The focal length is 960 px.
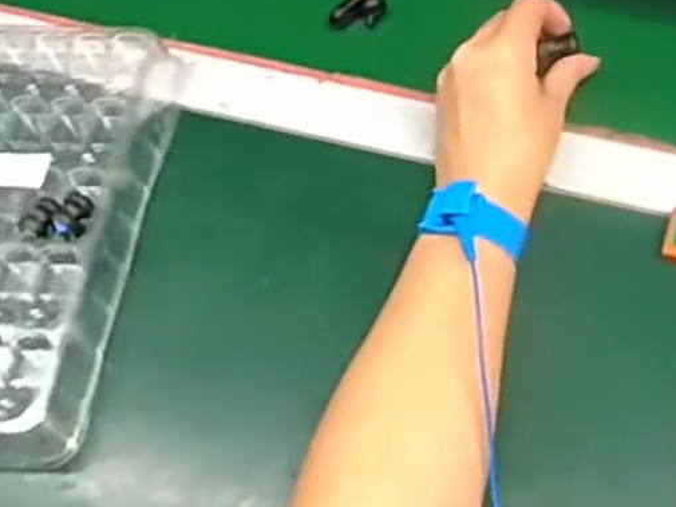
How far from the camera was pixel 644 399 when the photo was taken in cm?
46.6

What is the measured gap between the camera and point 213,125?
0.602 metres

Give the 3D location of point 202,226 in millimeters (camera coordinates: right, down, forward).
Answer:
(-71, -15, 561)

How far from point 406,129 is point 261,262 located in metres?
0.116

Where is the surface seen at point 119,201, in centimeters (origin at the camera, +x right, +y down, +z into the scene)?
(-11.7, -2.9, 56.7)

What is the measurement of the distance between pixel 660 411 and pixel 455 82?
0.198 meters

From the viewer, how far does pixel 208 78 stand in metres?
0.613

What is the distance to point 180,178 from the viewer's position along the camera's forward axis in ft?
1.910

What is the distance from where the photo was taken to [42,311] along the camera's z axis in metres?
0.539

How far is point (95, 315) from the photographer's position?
540 millimetres

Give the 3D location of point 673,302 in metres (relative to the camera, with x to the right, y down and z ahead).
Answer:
(0.173, 0.026, 0.472)

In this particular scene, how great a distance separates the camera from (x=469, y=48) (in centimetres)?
49.1

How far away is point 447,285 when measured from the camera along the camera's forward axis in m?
0.445

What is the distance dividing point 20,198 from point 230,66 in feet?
0.480

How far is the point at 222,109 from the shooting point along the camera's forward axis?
1.985 feet
